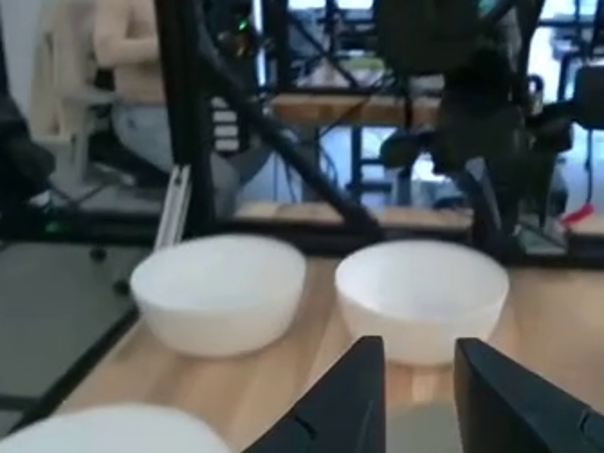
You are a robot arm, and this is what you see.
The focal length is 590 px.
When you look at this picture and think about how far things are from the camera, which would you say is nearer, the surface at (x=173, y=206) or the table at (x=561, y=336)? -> It looks like the table at (x=561, y=336) is nearer.
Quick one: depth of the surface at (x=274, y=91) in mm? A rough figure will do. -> Close to 1889 mm.
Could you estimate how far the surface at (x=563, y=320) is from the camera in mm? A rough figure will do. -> About 546 mm.
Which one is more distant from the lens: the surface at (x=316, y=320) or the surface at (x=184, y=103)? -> The more distant is the surface at (x=184, y=103).
